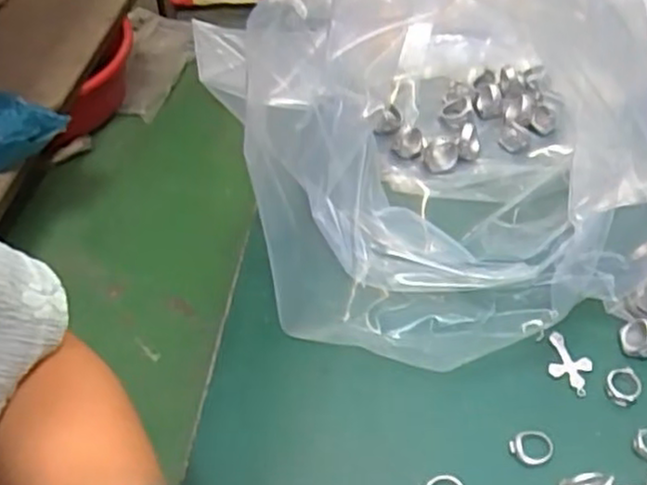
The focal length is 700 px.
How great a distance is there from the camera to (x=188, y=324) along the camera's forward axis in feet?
4.343

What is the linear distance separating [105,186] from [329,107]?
1.169m

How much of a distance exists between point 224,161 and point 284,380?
3.860 feet

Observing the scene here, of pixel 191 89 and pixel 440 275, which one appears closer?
pixel 440 275

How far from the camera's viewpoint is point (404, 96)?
1.946ft

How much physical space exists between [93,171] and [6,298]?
4.207 feet

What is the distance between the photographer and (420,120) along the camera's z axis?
23.09 inches

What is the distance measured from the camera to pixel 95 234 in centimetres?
144.6

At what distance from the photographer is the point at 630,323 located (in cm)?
45.2

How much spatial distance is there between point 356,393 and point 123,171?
1.237 meters

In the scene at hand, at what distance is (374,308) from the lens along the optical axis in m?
0.465

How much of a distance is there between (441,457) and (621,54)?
309mm

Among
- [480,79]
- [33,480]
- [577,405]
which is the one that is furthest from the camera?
[480,79]

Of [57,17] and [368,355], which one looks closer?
[368,355]

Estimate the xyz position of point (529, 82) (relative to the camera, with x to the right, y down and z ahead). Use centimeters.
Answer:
(18.4, -14.2, 60.8)

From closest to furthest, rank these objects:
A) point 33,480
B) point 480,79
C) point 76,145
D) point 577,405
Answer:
point 33,480
point 577,405
point 480,79
point 76,145

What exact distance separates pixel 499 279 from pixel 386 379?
0.319 feet

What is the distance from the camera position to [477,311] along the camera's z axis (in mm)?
453

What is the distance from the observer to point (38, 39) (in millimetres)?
1527

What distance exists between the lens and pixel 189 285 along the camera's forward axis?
4.488 feet

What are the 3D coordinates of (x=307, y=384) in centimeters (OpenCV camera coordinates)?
(-0.8, 8.5, 42.4)

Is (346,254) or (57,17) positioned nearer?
(346,254)

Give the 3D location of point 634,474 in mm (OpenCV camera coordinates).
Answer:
(180, 134, 392)
